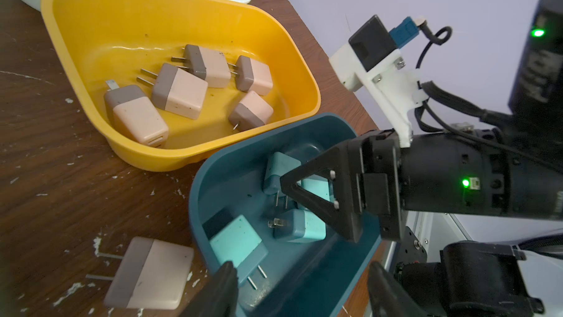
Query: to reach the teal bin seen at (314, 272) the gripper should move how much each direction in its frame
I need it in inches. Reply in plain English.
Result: Expressed in the hand's own frame, the displacement to the teal bin is 1in right, 5in down and 4in forward.
